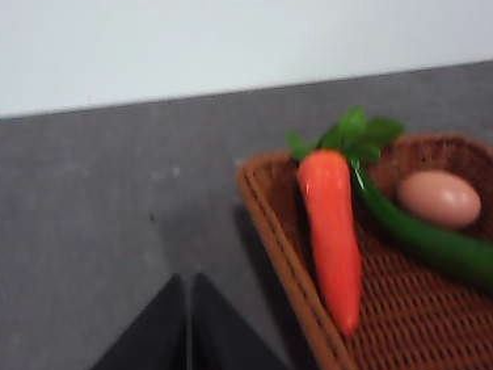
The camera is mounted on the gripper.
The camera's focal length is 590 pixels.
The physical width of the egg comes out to 4.1 centimeters.
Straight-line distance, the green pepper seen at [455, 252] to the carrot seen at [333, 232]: 7.8 centimeters.
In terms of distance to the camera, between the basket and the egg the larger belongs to the egg.
